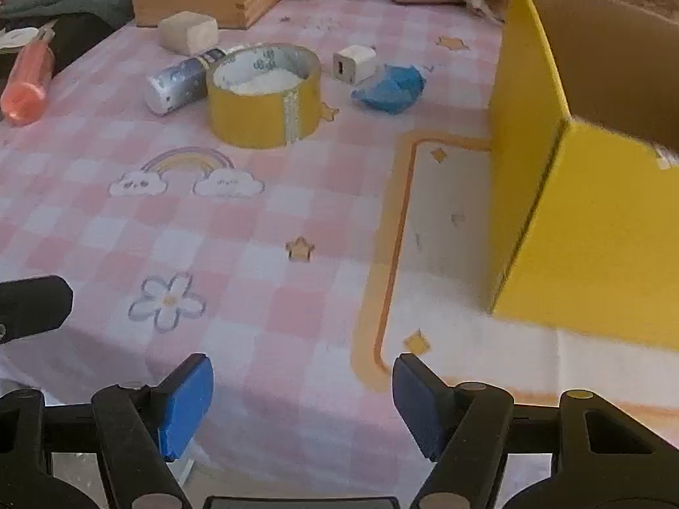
Prompt: Suppose the tape roll doesn't move. Would the box at (666, 185) have to travel farther from the camera or closer to the camera to reach it?
1) closer
2) farther
Response: 2

Prompt: Keeping the camera still, which direction would the box at (666, 185) have to move to be centred left-to-right in the image? Choose left or right.
1) right
2) left
Response: 2

Prompt: Using the tape roll as the anchor, say whether the box at (666, 185) is right or left of it in the image.
1) right
2) left
Response: 1

Prompt: Is the gripper opening of 5 centimeters too narrow to fit around the tape roll?
1) No
2) Yes
Response: 2

